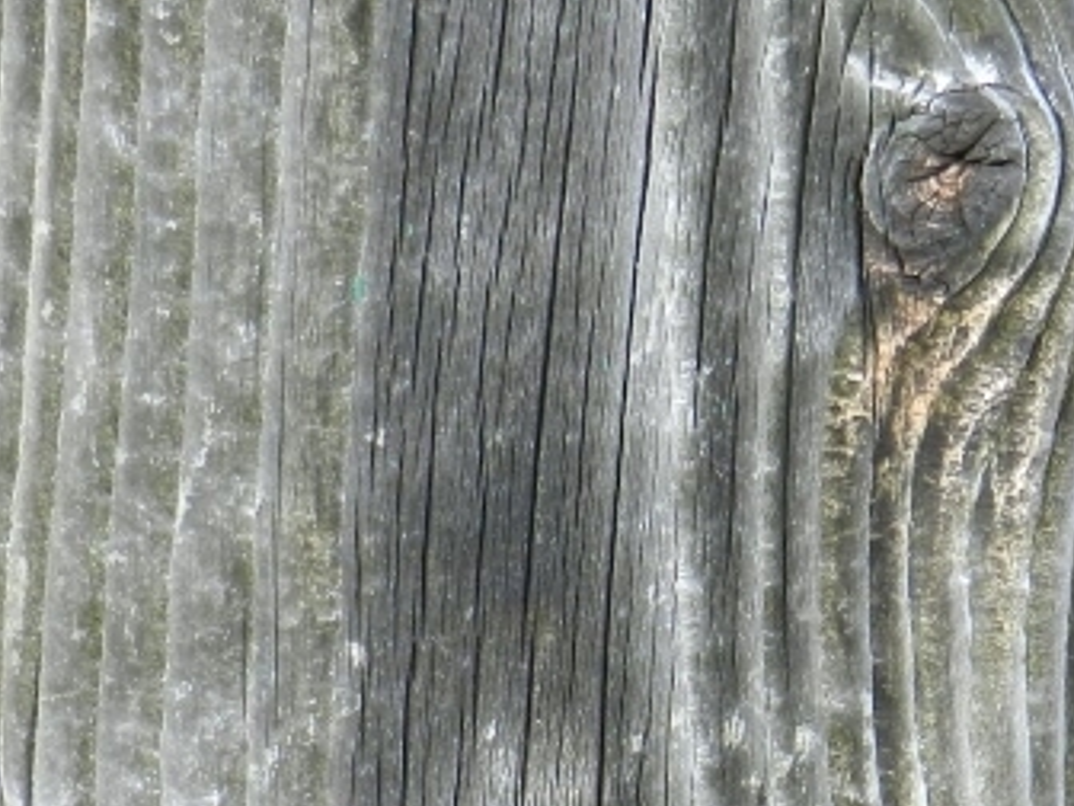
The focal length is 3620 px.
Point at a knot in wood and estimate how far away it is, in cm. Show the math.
Location: (944, 183)
Opposite edges: (906, 276), (986, 87)
Size in the image = sqrt((986 - 906)^2 + (276 - 87)^2) = 205 px
Physical size: about 2.1 cm
Distance from the camera = focal length * physical size / size in the image = 3620 * 2.1 / 205 = 37.1 cm
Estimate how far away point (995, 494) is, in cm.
37.4
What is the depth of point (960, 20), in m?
0.37
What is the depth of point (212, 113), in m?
0.37
